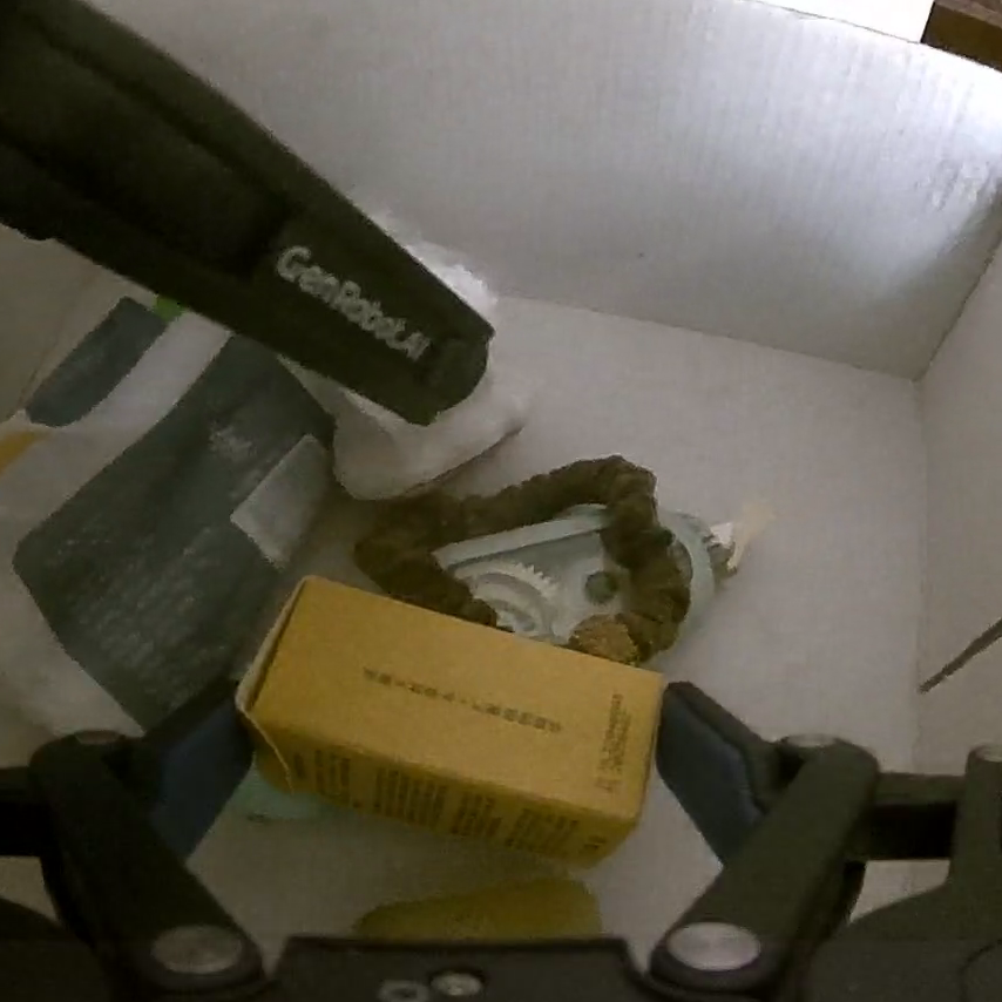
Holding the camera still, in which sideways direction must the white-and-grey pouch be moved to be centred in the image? right
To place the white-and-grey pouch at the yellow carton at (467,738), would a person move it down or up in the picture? down
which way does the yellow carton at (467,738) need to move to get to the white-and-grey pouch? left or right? left
